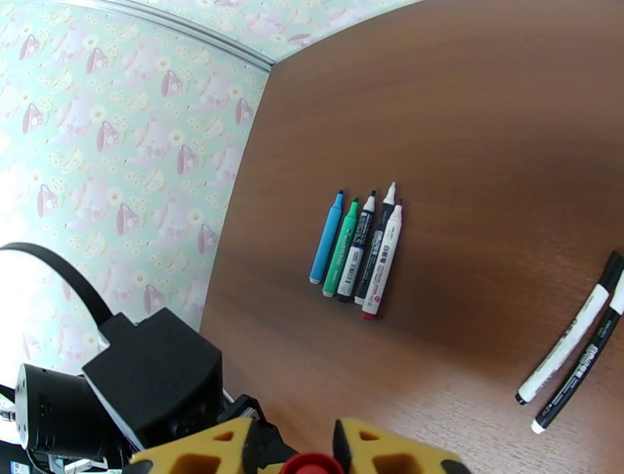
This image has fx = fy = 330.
If the stubby red plastic cap at (321,463) should be pushed away from the black pen at (560,395), do the fingers go on its left or right side in the camera image?
Answer: right
If I put my fingers on the left side of the black pen at (560,395), from the camera's view, are they between the black pen at (560,395) and the white pen at (393,228)?
Answer: yes
If the black pen at (560,395) were perfectly sharp in this shot, would any blur on the stubby red plastic cap at (321,463) come from it being behind the focus or in front of the focus?
Answer: in front of the focus
